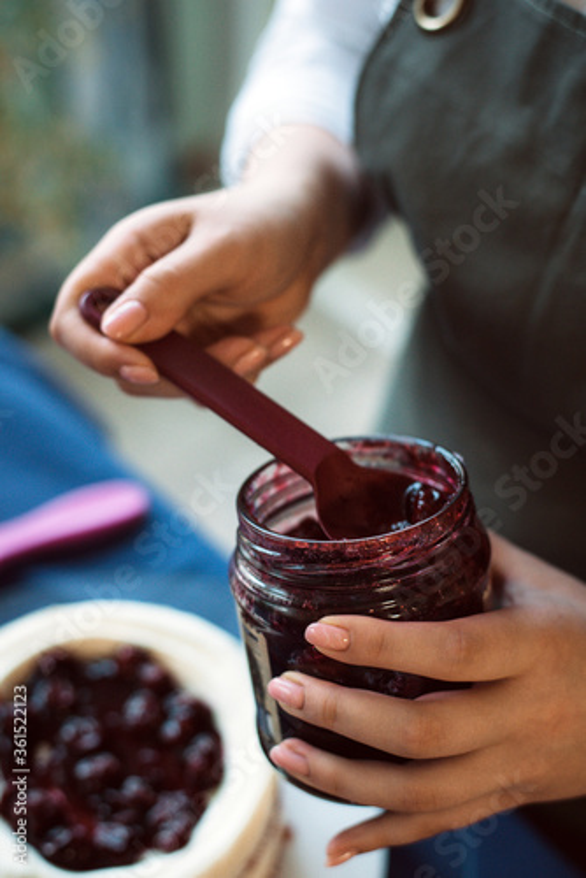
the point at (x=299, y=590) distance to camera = 43.7cm
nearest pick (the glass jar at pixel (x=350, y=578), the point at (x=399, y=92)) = the glass jar at pixel (x=350, y=578)
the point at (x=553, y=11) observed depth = 52.5cm
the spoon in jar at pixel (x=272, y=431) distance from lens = 47.6cm
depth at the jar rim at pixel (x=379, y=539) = 42.7cm
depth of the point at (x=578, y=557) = 60.2cm
